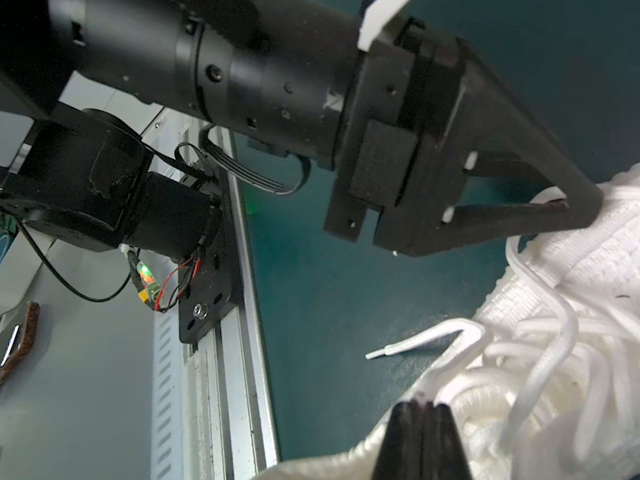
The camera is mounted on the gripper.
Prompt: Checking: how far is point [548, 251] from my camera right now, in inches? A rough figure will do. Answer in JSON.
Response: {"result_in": 6}

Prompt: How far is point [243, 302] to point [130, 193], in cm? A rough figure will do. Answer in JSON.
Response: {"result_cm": 12}

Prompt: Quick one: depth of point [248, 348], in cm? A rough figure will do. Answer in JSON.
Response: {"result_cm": 32}

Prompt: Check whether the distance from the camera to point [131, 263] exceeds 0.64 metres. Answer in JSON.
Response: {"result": false}

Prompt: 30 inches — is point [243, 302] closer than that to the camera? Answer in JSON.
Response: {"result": true}

